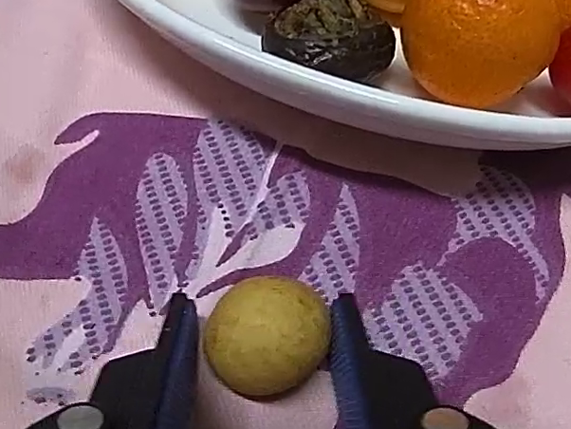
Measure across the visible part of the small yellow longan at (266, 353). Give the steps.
Real span ≈ 2.6 cm
Endpoints: (266, 275), (266, 400)
Apparent span = 400 - 275 = 125 px
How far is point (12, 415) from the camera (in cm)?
11.2
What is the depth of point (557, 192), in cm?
15.3
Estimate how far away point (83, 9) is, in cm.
19.2
